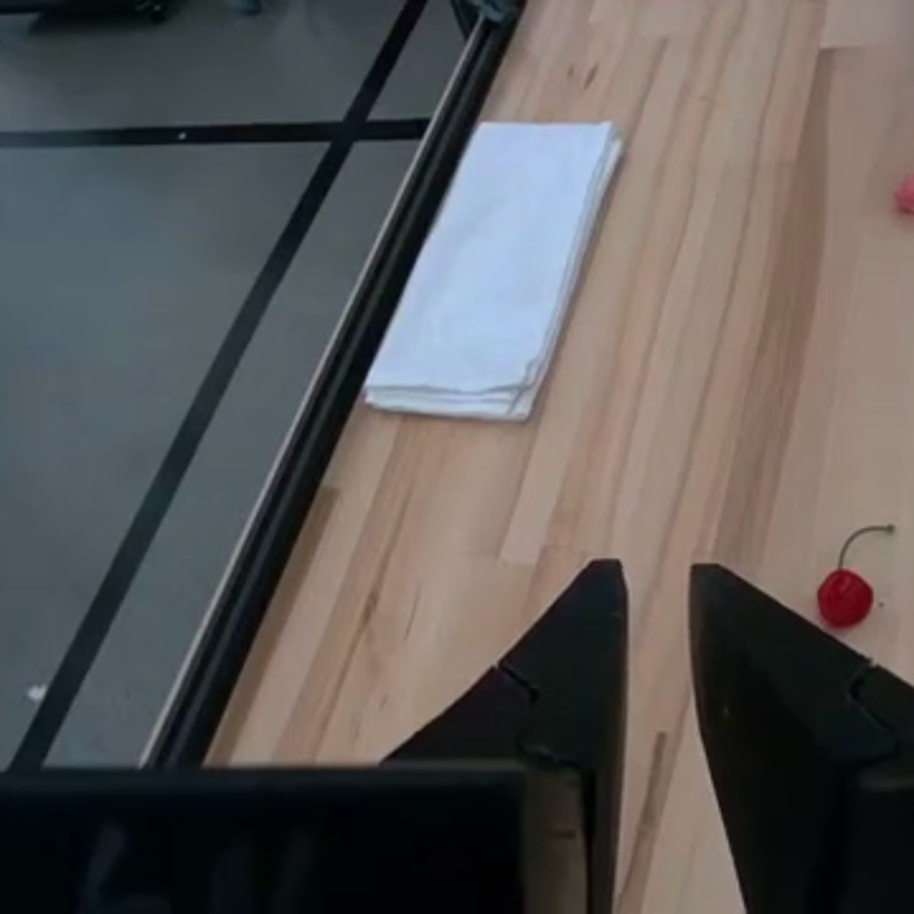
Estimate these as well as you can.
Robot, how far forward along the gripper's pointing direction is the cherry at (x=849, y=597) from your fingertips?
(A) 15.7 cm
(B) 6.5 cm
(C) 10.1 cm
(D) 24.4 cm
(D) 24.4 cm
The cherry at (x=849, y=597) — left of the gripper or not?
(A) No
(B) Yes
(A) No
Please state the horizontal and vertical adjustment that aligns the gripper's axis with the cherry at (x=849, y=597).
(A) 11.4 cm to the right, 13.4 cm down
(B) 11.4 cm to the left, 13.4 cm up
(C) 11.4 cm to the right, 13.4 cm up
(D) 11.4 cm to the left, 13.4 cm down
(A) 11.4 cm to the right, 13.4 cm down
